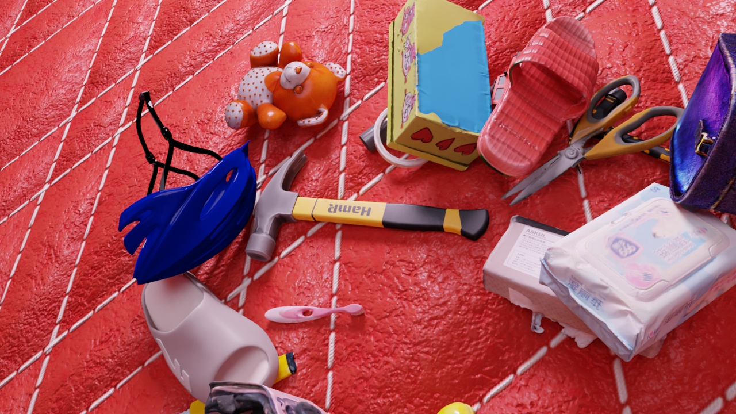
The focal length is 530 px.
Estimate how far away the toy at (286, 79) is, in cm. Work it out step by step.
Edge pixels: (225, 119), (345, 70)
True size ≈ 20.0 cm
Size in the image = √((345 - 225)² + (119 - 70)²) = 130 px
Depth = focal length × true size / size in the image = 530 × 20.0 / 130 = 81.5 cm
